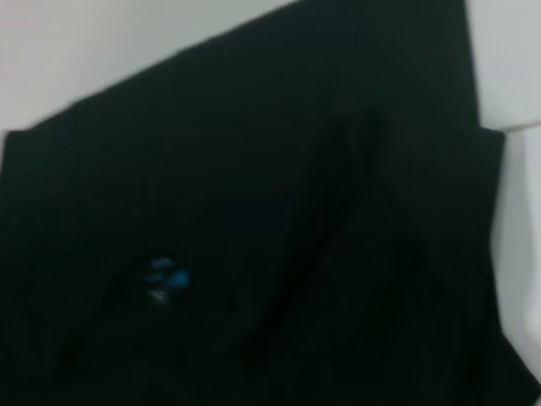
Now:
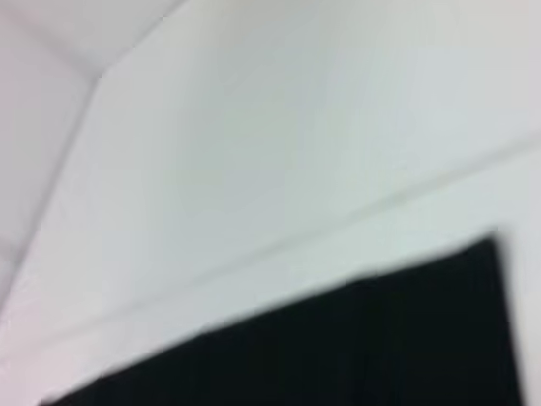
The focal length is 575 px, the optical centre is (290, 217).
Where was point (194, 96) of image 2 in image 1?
[126, 1]
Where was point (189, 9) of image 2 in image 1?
out of view
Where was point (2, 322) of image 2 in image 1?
out of view
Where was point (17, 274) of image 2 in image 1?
out of view
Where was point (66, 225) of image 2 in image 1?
out of view
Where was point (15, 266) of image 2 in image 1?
out of view
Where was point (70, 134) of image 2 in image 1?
out of view
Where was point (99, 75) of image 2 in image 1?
out of view
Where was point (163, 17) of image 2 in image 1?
out of view
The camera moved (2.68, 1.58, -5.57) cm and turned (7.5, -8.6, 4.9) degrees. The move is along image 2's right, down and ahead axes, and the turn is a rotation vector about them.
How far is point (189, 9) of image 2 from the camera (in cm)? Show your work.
Same point in image 1: out of view, so can't triangulate
Depth by eye ≈ 96.0 cm
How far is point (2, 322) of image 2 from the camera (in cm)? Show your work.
Same point in image 1: out of view, so can't triangulate
Depth by eye ≈ 82.7 cm
